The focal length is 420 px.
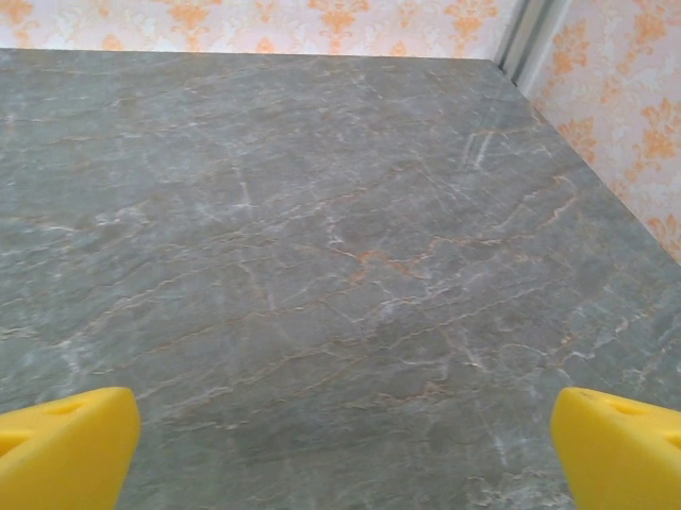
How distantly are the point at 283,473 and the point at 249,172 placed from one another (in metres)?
0.19

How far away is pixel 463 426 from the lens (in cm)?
18.4

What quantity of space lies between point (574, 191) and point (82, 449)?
0.33m

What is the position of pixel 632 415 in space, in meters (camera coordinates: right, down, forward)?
(0.053, 0.030, 0.076)

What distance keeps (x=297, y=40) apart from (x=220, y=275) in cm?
30.1

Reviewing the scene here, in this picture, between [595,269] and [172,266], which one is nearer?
[172,266]

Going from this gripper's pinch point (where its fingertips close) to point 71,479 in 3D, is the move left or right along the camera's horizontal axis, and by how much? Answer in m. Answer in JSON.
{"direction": "left", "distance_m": 0.049}

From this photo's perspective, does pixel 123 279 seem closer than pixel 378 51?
Yes

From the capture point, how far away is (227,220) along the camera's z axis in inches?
9.80

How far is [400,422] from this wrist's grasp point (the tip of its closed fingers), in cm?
10.0

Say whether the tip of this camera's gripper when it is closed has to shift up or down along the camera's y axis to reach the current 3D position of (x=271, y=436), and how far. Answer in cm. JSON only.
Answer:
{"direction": "down", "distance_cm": 4.2}

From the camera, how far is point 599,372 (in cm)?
21.0

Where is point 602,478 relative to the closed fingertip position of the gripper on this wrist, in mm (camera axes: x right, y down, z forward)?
(48, 8, -15)

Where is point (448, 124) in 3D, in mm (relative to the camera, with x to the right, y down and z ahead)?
(88, -107, 351)

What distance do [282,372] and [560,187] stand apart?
0.814 feet

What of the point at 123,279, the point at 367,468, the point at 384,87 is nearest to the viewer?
the point at 367,468

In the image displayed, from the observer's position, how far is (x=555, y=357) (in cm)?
21.3

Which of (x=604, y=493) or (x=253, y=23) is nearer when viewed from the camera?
(x=604, y=493)

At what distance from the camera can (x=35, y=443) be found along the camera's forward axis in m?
0.07

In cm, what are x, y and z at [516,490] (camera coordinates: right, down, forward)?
(7.1, 9.8, 16.9)

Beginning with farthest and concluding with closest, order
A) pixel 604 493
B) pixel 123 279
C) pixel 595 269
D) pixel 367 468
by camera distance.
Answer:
pixel 595 269 → pixel 123 279 → pixel 367 468 → pixel 604 493

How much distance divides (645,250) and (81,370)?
0.34m

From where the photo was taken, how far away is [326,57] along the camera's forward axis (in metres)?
0.41

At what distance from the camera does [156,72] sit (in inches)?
13.84

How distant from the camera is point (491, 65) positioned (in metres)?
0.44

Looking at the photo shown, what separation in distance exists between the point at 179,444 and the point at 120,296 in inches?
3.23

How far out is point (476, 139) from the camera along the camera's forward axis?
1.119 feet
